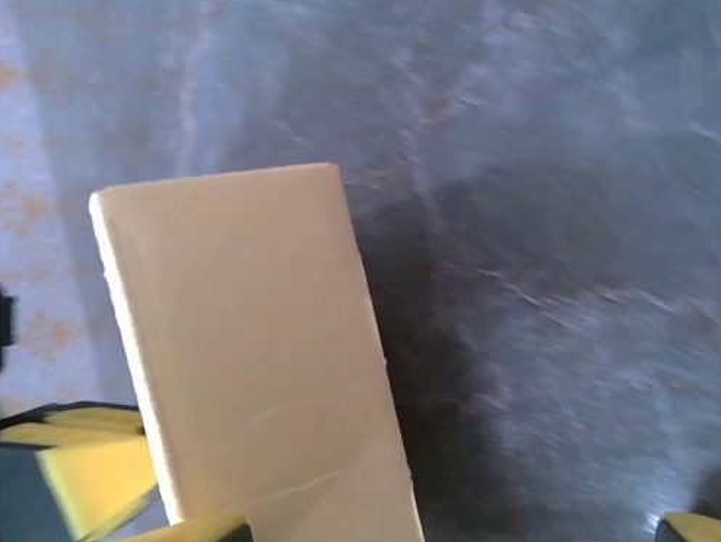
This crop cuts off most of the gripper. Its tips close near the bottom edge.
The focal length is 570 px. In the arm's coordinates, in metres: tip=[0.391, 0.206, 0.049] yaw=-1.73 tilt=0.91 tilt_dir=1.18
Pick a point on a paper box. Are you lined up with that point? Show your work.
Paper box: pixel (269, 402)
Where the gripper would land, going straight down: (570, 478)
Gap right in the picture ≈ -0.030 m
Gap up in the picture ≈ 0.018 m
Picture right, in the arm's axes = (cos(yaw), sin(yaw)) = (cos(-1.73), sin(-1.73)) = (-0.159, -0.987)
Picture up, in the arm's axes = (-sin(yaw), cos(yaw)) = (0.987, -0.159)
Move = gap right × picture right + gap up × picture up = -0.030 × (-0.159, -0.987) + 0.018 × (0.987, -0.159) = (0.023, 0.027) m
New position = tip + move = (0.391, 0.206) + (0.023, 0.027) = (0.414, 0.233) m
Length of the move = √(0.023² + 0.027²) = 0.035 m
Lined up (within 0.02 m)? 0.035 ≥ 0.02, so no
